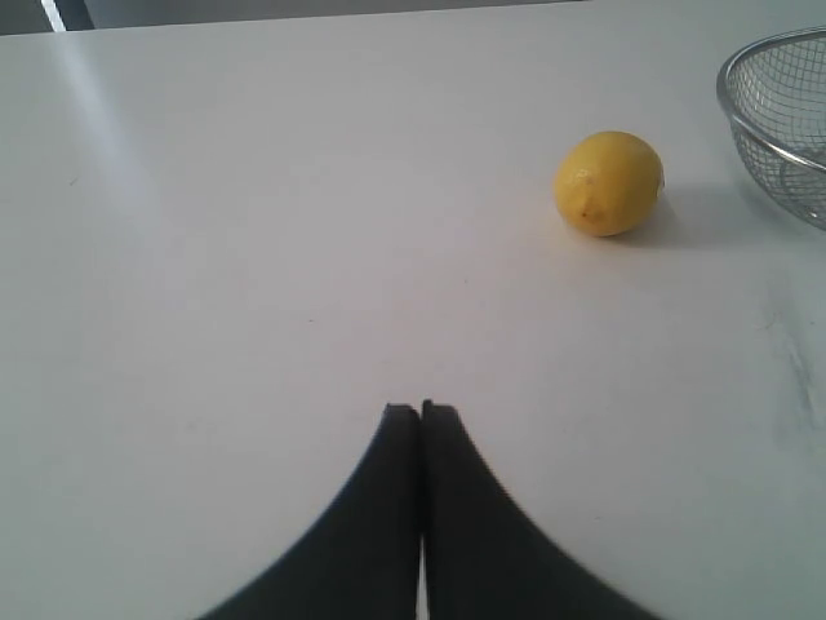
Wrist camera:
### Find the depth of the lemon. [centimetres] Number only.
33.6

### Determine if the lemon is positioned left of the end effector.
no

